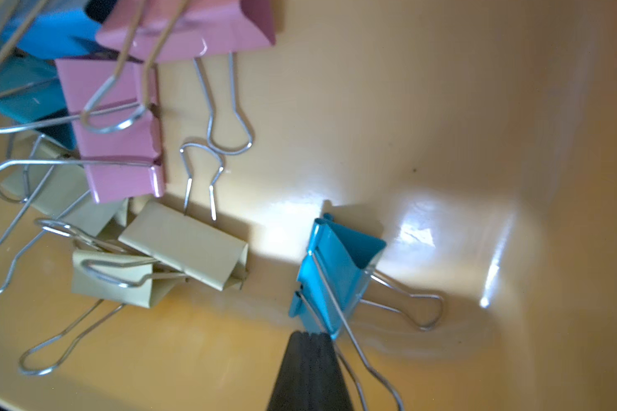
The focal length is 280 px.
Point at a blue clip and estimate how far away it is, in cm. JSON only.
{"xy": [346, 251], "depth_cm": 9.8}
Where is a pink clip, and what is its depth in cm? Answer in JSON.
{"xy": [117, 182], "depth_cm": 11.6}
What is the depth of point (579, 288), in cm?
7.5
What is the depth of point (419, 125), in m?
0.090
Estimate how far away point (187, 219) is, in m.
0.129
